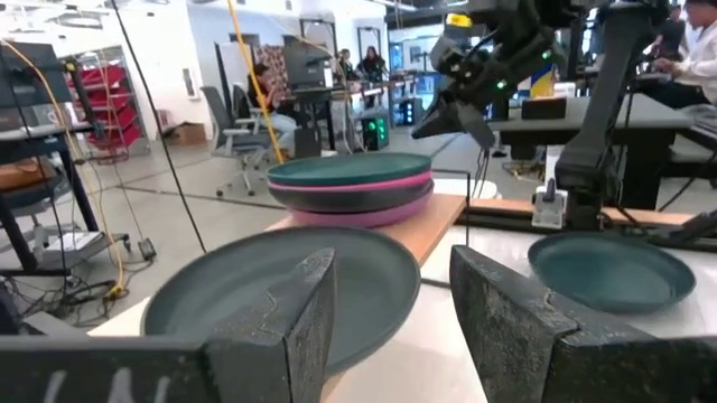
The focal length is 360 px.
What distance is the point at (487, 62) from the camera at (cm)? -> 44.7 centimetres
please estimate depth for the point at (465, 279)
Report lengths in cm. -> 9.2 centimetres
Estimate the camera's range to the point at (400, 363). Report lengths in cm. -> 41.8 centimetres
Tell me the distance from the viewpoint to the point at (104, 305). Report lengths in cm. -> 211.9 centimetres
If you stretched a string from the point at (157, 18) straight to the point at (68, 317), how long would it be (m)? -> 5.045 metres
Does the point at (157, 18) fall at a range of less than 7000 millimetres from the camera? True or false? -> True
